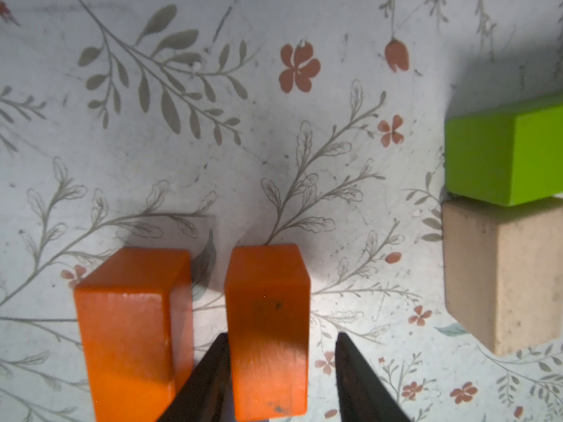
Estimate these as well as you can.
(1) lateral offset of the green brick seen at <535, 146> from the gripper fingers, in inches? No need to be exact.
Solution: right by 3in
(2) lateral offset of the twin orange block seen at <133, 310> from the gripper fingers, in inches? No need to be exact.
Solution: left by 2in
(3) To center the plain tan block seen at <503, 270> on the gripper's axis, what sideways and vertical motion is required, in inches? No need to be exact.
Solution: right by 3in, then up by 1in
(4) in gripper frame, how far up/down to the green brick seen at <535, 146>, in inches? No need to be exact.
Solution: up by 3in
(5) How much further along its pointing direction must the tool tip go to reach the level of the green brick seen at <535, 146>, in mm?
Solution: 14mm
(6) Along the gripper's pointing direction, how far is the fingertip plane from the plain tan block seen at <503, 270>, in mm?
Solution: 7mm
